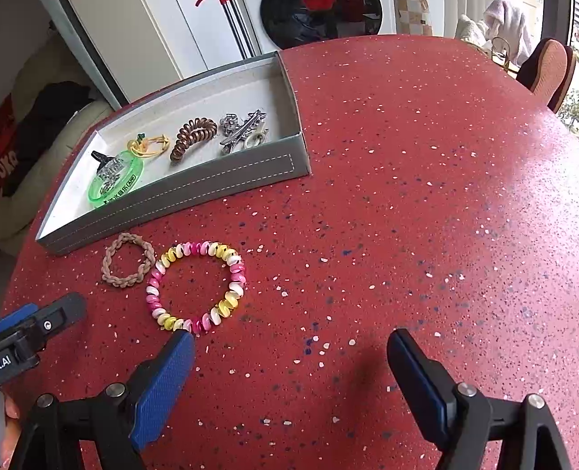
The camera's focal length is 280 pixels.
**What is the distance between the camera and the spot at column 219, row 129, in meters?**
The range from the camera to the spot at column 219, row 129 is 0.257 meters.

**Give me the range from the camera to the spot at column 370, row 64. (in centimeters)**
From where the picture was taken, the spot at column 370, row 64 is about 29.5 centimeters away.

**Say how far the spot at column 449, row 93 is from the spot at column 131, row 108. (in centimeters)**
Going straight from the spot at column 449, row 93 to the spot at column 131, row 108 covers 40.1 centimeters.

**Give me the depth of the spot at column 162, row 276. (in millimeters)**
Along the camera's viewing axis, the spot at column 162, row 276 is 177 millimeters out.

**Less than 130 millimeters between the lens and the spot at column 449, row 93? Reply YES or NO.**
NO

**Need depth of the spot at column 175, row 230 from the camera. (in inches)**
From the lens, the spot at column 175, row 230 is about 7.8 inches away.

